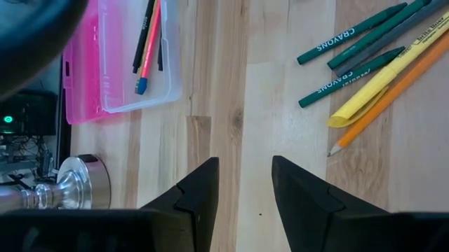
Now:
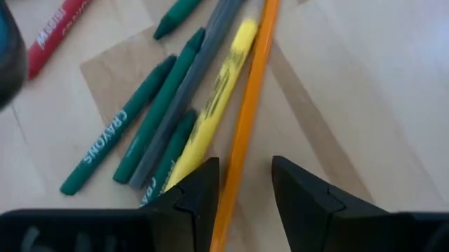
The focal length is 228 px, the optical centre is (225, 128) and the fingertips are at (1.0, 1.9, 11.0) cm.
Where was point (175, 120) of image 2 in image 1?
[381, 45]
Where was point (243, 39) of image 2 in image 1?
out of view
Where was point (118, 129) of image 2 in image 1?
[345, 38]
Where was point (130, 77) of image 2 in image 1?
[364, 8]
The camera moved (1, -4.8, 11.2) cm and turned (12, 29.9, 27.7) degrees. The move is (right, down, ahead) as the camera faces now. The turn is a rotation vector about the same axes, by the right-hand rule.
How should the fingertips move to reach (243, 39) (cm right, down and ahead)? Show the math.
Match in image 1: out of view, so can't triangulate
Estimated depth ≈ 10.9 cm
Right of the camera = (x - centre x) · depth / focal length = (243 - 225) · 10.9 / 228 = 0.9 cm
Down from the camera = (y - centre y) · depth / focal length = (39 - 128) · 10.9 / 228 = -4.3 cm
From the fingertips = (right, down, depth) - fingertips = (0.9, -4.3, 10.9) - (1.0, 1.9, 11.0) = (-0.1, -6.2, -0.1) cm
Between the fingers? no
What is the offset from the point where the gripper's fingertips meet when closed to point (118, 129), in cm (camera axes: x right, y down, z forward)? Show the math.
Match in image 1: (345, 38)
Lens distortion: small
Without the rotation = (345, 38) rotated by (-12, -29.9, -27.7) degrees = (181, 81)
Disparity in x = 181 - 118 = 63 px
Pixels from centre = 181 - 225 = -44 px
Depth = (focal length · move right - pixels from centre · move ahead) / disparity = (228 · 1 - (-44) · 11.2) / 63 = (228 - (-492.8)) / 63 = 720.8 / 63 = 11.4 cm
Right of the camera = (x - centre x) · depth / focal length = (118 - 225) · 11.4 / 228 = -5.3 cm
Down from the camera = (y - centre y) · depth / focal length = (129 - 128) · 11.4 / 228 = 0.1 cm
From the fingertips = (right, down, depth) - fingertips = (-5.3, 0.1, 11.4) - (1.0, 1.9, 11.0) = (-6.3, -1.8, 0.4) cm
Between the fingers? no
